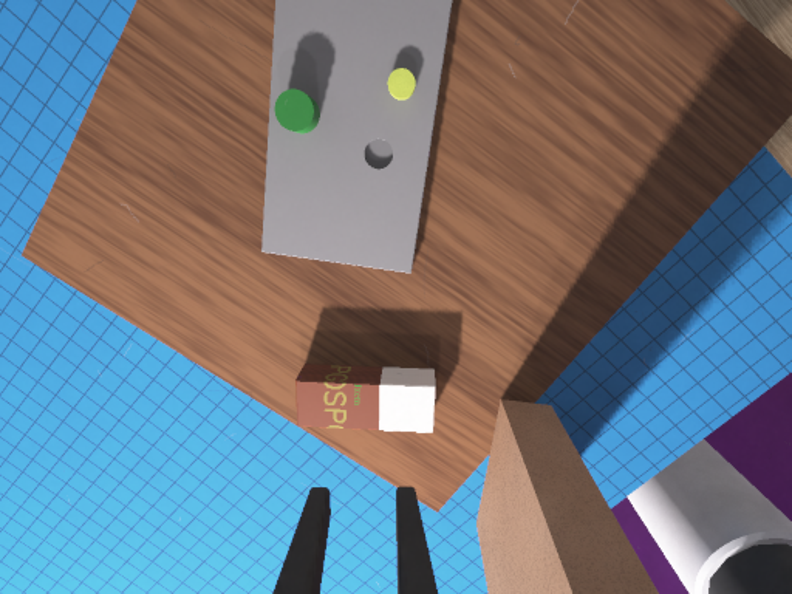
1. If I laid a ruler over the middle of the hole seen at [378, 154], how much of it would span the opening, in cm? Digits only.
1.6
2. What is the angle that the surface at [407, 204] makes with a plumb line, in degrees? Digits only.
90
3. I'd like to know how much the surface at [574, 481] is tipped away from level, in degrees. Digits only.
90
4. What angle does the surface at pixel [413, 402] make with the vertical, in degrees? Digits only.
90
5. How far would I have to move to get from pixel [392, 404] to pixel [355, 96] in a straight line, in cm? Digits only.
18.0
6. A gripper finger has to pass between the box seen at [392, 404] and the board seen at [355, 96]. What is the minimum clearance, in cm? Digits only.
6.7
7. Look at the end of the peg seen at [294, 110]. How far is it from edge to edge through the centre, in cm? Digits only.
2.0
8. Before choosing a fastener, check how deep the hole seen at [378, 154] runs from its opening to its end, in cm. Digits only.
0.4
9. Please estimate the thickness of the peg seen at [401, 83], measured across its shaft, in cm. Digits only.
1.4
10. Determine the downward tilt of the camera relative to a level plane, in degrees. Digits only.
74
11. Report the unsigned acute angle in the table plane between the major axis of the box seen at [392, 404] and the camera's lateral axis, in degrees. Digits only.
2
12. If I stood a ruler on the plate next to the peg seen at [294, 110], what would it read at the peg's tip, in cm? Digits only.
1.6
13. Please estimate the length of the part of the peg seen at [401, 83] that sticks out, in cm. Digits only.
0.6
